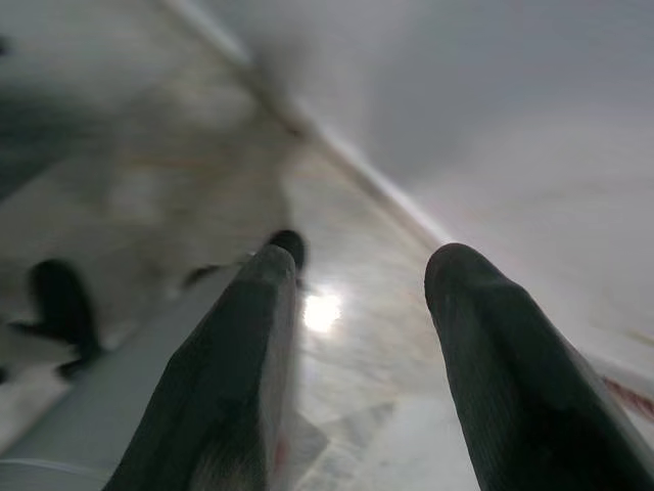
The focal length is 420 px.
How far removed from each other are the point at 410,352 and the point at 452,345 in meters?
0.584

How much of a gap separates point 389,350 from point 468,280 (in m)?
0.584

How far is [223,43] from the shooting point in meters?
0.556

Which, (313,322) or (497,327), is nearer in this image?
(497,327)

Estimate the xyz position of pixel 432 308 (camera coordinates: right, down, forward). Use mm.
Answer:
(26, 16, 99)

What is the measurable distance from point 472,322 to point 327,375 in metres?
0.593

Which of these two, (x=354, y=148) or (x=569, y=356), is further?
(x=354, y=148)

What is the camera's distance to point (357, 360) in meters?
0.637

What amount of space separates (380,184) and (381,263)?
11.8 centimetres

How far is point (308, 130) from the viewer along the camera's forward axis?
61.6cm

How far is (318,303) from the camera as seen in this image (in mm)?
633

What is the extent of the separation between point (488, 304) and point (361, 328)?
0.578 metres

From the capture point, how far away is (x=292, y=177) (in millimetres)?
622

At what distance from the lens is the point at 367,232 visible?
0.628 meters

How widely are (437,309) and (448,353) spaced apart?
0.010 metres

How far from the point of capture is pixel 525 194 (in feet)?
1.102

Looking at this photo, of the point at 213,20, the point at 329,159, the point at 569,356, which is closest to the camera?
the point at 569,356

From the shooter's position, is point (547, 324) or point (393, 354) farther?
point (393, 354)

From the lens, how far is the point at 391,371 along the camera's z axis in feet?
2.098

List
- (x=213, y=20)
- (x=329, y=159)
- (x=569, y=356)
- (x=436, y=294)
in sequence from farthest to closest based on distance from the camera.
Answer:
(x=329, y=159) > (x=213, y=20) > (x=436, y=294) > (x=569, y=356)

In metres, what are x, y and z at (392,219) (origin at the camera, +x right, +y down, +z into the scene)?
(0.101, -0.036, 0.628)

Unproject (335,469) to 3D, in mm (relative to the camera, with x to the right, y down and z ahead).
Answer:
(15, 351, 647)

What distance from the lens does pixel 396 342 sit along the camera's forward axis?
63.9cm
